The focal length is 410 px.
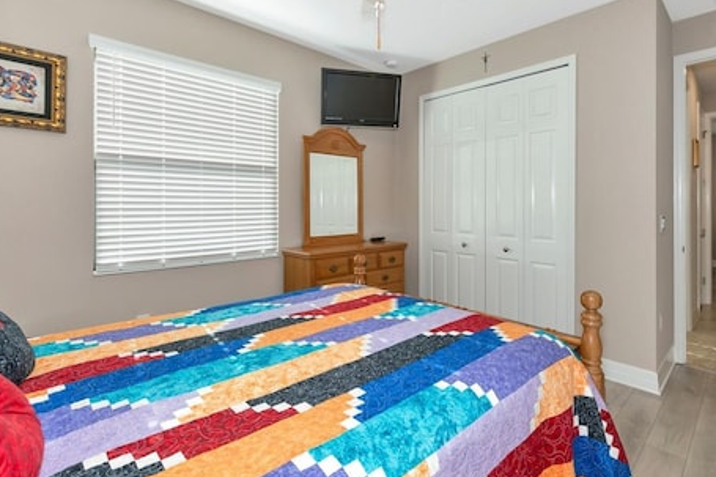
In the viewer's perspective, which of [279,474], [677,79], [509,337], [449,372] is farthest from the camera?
[677,79]

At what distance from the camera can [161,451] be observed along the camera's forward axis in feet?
3.02

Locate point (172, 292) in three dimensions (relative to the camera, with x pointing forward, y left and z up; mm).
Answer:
(2994, 1271, -362)

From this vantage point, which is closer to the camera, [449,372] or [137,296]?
[449,372]

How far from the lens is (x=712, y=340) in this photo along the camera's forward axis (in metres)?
3.43

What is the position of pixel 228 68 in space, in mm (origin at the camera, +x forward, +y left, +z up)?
(3134, 963, 1298)

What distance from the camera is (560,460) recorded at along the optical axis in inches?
50.4

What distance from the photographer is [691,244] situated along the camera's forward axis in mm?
3628

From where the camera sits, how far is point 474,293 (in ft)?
12.1

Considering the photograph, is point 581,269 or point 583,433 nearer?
point 583,433

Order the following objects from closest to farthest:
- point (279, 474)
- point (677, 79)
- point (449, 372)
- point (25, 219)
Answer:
point (279, 474)
point (449, 372)
point (25, 219)
point (677, 79)

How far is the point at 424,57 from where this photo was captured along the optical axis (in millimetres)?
3758

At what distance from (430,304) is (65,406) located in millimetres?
1416

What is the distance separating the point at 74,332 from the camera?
5.78 ft

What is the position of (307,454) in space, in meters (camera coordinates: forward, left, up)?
(0.88, 0.10, -0.44)

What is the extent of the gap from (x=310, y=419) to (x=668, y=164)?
3.10m

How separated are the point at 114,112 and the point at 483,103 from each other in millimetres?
2798

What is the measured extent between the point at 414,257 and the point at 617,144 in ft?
7.07

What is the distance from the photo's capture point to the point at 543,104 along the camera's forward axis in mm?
3061

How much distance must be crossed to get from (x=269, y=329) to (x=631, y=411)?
221 cm

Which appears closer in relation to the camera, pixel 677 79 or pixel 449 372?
pixel 449 372

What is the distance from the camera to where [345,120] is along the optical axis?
380cm

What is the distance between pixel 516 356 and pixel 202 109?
271 centimetres
